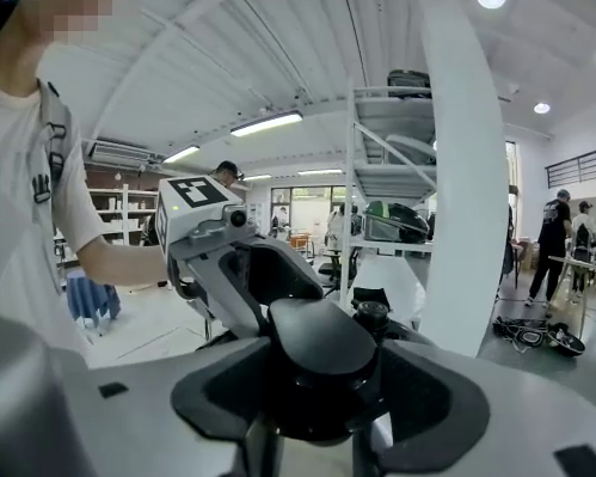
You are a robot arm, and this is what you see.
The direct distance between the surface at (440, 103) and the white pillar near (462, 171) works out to 37.8 cm.
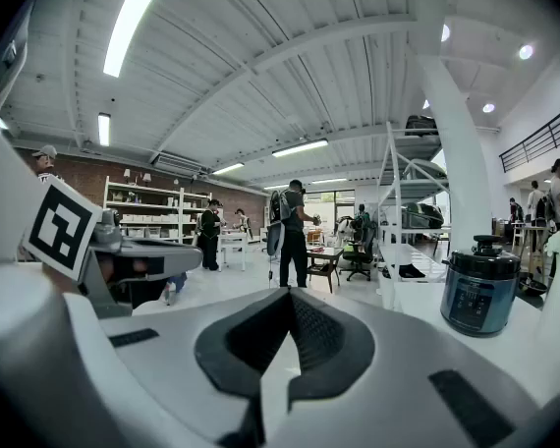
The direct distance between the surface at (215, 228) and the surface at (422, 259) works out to 379.3 cm.
